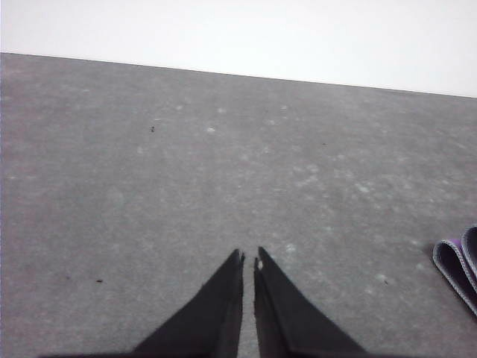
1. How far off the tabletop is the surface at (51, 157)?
0.0 inches.
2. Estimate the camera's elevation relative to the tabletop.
8.1 inches.
